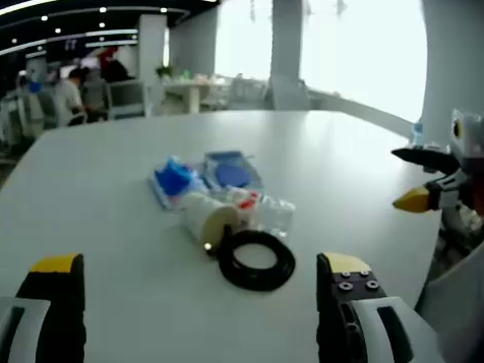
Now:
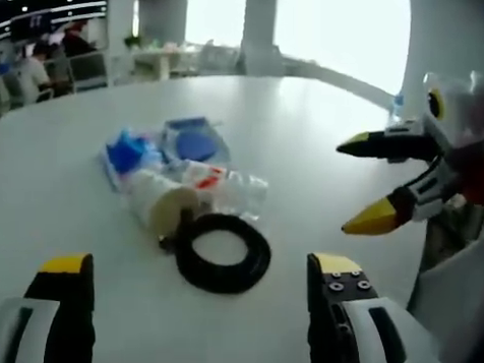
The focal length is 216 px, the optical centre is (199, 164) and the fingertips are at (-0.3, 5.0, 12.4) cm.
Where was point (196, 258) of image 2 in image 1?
[235, 264]
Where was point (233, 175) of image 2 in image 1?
[266, 199]
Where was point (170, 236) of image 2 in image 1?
[215, 246]
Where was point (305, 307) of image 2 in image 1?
[315, 307]
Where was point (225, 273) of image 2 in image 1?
[259, 275]
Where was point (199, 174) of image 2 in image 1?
[240, 197]
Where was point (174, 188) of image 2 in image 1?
[221, 207]
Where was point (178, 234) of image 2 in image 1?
[221, 245]
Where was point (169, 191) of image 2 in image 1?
[217, 209]
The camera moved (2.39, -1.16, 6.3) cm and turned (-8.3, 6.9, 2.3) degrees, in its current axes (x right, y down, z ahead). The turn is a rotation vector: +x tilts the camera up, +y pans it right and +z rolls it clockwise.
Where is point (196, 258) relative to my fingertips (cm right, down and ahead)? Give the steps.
In image 1: (235, 264)
Lens distortion: too large to triangulate
Depth by eye ≈ 21.9 cm
Right of the camera ≈ -0.3 cm
Down from the camera ≈ 10.2 cm
From the fingertips = (right, down, depth) - fingertips = (-0.3, 10.2, 21.9) - (-0.3, 5.0, 12.4) = (0.0, 5.2, 9.5) cm
Would closing now pinch that exact spot? no
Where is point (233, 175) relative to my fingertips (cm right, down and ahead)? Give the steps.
In image 1: (266, 199)
Lens distortion: too large to triangulate
Depth by eye ≈ 28.2 cm
Right of the camera = (x - centre x) * depth / focal length = (233 - 199) * 28.2 / 216 = 4.4 cm
Down from the camera = (y - centre y) * depth / focal length = (175 - 164) * 28.2 / 216 = 1.4 cm
From the fingertips = (right, down, depth) - fingertips = (4.4, 1.4, 28.2) - (-0.3, 5.0, 12.4) = (4.7, -3.6, 15.8) cm
Would closing now pinch that exact spot? no
